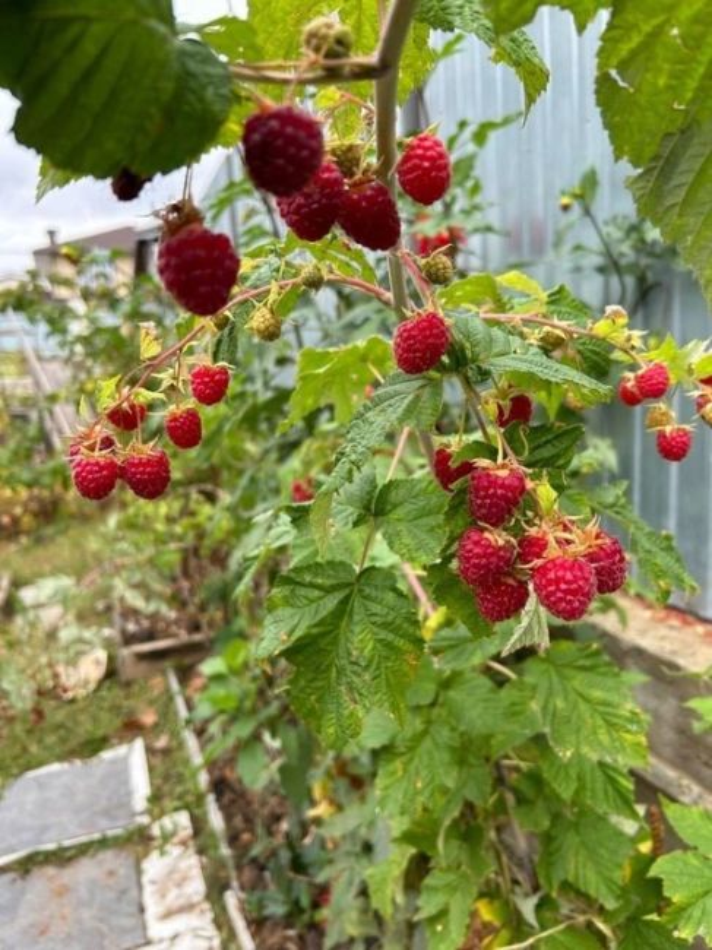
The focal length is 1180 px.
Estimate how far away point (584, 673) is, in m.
0.56
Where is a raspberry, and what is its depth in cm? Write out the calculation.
Pixel: (198, 268)
Edge pixels: (183, 228), (215, 312)
Size in the image = sqrt((215 - 183)^2 + (312 - 228)^2) = 90 px
Physical size ≈ 2.3 cm
Distance from the camera = focal length * physical size / size in the image = 1180 * 2.3 / 90 = 30.2 cm
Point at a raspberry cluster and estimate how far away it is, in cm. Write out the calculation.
Pixel: (527, 548)
Edge pixels: (436, 475), (592, 598)
Size in the image = sqrt((592 - 436)^2 + (598 - 475)^2) = 199 px
Physical size ≈ 6.3 cm
Distance from the camera = focal length * physical size / size in the image = 1180 * 6.3 / 199 = 37.4 cm
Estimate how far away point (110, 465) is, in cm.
42.3
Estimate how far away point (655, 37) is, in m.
0.33
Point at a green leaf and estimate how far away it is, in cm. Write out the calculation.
Pixel: (342, 643)
Edge pixels: (322, 563), (360, 730)
Size in the image = sqrt((360 - 322)^2 + (730 - 563)^2) = 171 px
Physical size ≈ 6.4 cm
Distance from the camera = focal length * physical size / size in the image = 1180 * 6.4 / 171 = 44.2 cm
